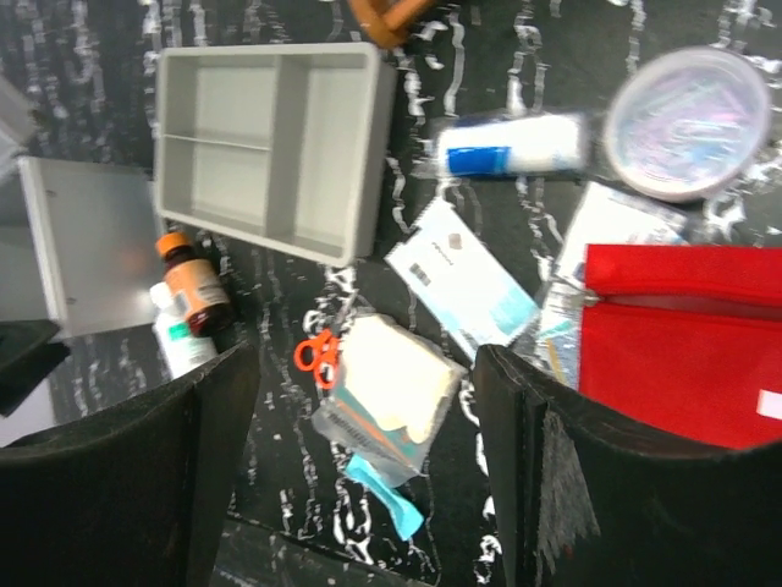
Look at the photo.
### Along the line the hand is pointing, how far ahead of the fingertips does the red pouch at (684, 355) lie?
roughly 1.5 inches

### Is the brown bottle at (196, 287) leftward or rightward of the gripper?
left

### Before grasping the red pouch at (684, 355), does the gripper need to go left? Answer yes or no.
no

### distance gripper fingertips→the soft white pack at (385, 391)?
roughly 8.2 inches

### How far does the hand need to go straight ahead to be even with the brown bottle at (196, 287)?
roughly 7.7 inches

